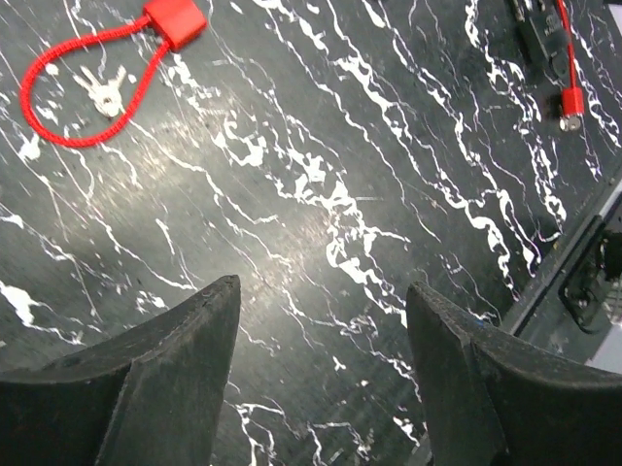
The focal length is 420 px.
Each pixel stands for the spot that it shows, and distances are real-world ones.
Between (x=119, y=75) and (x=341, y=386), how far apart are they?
1.009ft

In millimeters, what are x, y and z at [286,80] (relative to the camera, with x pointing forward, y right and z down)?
(355, -20, -129)

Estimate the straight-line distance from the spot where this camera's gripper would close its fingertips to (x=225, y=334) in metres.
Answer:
0.037

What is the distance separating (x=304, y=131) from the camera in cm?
36.1

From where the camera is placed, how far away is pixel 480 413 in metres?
0.075

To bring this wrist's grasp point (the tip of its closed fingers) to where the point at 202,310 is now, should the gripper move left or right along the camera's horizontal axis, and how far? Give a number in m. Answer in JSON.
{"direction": "left", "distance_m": 0.031}

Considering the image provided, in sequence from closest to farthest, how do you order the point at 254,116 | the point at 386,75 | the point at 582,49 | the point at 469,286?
the point at 254,116
the point at 386,75
the point at 469,286
the point at 582,49

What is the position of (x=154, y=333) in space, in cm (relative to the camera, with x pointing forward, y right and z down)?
(9.4, -3.5, 2.2)

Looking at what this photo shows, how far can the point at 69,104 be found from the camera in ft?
0.948

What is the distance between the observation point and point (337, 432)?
0.373 meters

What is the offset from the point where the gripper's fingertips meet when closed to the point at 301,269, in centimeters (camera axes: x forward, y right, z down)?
(21.1, -1.1, 1.2)

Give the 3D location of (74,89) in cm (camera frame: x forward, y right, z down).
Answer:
(29.0, -16.0, -9.7)

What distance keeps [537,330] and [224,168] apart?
41.0cm

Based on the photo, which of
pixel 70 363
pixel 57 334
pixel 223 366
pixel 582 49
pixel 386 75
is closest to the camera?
pixel 70 363

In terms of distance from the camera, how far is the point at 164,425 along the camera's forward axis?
83 mm

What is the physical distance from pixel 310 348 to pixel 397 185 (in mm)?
172

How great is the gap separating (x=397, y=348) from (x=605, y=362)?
1.158 ft

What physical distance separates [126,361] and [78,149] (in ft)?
0.858

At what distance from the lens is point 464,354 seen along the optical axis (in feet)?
0.276

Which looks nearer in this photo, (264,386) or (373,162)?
(264,386)

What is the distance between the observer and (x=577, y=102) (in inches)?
19.14

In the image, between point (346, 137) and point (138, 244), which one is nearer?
point (138, 244)

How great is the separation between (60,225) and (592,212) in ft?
1.941

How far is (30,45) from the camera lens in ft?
0.918

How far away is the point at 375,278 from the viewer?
0.391m

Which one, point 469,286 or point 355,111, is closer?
point 355,111

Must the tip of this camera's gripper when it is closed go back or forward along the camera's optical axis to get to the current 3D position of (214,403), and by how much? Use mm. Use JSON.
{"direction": "back", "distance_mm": 31}
